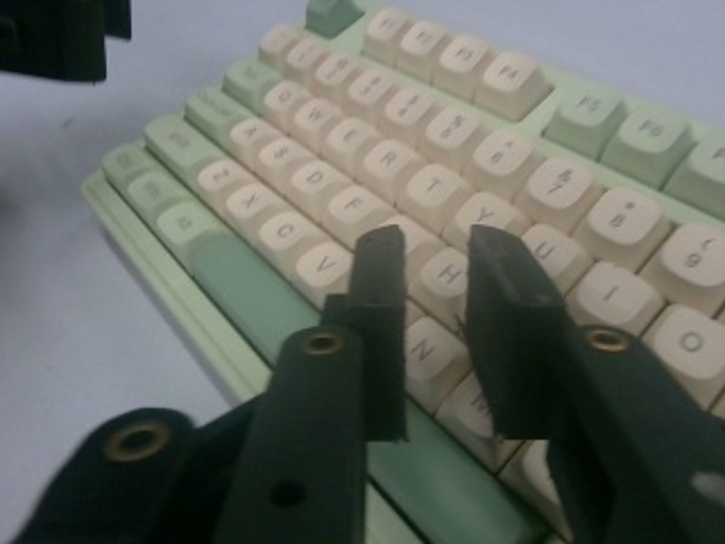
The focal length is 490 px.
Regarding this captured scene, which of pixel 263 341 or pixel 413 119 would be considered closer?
pixel 263 341

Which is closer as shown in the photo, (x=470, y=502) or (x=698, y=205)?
(x=470, y=502)

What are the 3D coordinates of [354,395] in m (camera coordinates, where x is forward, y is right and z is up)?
(0.064, -0.001, -0.016)

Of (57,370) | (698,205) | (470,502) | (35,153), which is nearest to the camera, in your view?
(470,502)

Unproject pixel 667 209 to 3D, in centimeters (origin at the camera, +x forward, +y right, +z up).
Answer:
(11.8, 7.7, 1.6)

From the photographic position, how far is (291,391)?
0.065m

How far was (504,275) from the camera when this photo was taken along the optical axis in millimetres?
81

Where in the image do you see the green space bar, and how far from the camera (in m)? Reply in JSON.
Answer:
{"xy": [261, 300], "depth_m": 0.135}

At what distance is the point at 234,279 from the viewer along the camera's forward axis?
0.465 ft

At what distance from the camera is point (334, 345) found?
0.075 metres

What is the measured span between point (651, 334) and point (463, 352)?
4.0cm

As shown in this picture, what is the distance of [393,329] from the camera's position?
7.7cm

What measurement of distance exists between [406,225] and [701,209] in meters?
0.075

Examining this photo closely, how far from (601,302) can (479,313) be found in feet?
0.120

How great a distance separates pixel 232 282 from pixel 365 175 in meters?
0.050

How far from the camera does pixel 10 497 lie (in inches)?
5.90

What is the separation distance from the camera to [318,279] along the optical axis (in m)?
0.131

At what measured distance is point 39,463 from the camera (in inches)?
6.05
